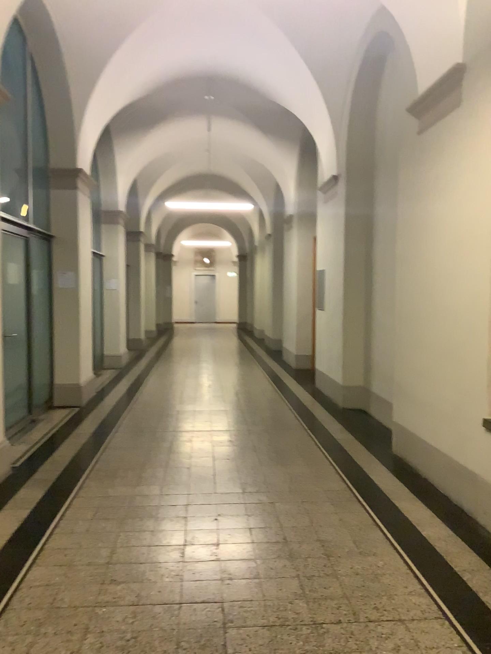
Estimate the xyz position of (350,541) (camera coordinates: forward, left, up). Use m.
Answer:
(3.21, -0.63, -1.31)

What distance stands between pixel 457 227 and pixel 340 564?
7.75 ft

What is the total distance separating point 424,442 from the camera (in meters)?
4.44

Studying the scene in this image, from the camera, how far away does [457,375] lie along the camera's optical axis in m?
3.78

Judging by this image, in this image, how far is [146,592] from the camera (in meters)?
2.66

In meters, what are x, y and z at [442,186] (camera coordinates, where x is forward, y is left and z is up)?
(4.07, -1.48, 1.00)

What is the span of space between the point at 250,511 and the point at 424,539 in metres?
1.11

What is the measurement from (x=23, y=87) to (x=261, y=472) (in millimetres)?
3717

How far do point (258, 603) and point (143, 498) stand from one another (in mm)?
1509

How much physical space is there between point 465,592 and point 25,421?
3.86 meters

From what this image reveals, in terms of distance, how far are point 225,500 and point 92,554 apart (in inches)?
42.2

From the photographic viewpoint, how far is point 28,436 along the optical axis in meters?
4.62

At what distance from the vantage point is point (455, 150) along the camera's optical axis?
386 cm

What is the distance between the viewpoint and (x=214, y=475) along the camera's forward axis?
4352mm

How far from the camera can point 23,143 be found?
4.65 meters

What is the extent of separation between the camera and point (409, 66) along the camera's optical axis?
15.4 feet

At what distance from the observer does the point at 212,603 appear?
2.57m

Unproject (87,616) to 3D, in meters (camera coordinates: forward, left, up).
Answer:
(2.47, 0.72, -1.34)
